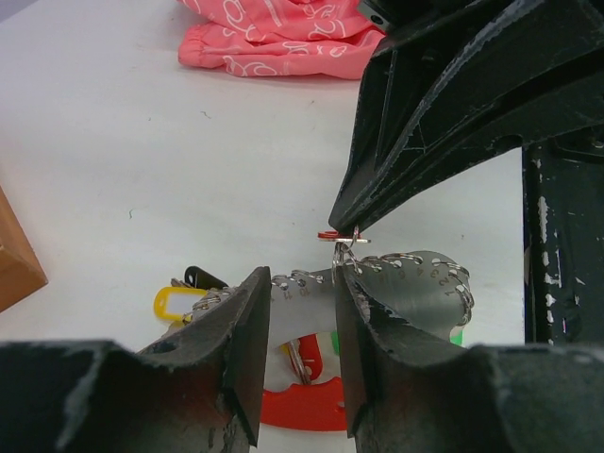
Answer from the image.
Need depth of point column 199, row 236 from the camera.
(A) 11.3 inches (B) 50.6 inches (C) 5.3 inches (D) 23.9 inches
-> A
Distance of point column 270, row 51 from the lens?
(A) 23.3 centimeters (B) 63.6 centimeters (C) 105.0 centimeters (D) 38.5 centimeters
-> D
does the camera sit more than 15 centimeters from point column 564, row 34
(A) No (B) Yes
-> A
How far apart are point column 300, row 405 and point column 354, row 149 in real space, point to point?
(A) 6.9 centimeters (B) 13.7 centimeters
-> B
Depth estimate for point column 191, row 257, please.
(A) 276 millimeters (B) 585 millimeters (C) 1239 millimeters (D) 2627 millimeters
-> A
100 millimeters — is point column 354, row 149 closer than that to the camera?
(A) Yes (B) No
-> B
